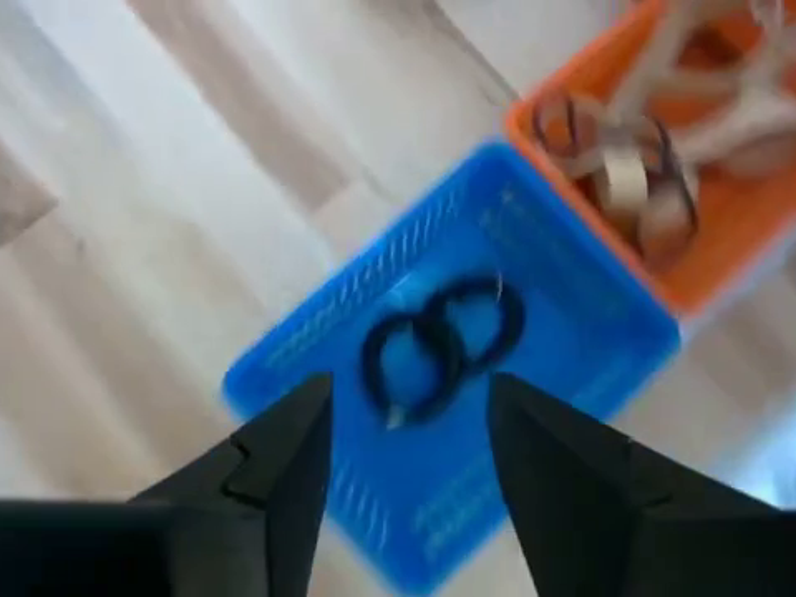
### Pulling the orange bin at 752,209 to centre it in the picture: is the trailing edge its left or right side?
right

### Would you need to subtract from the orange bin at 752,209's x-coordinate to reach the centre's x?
yes

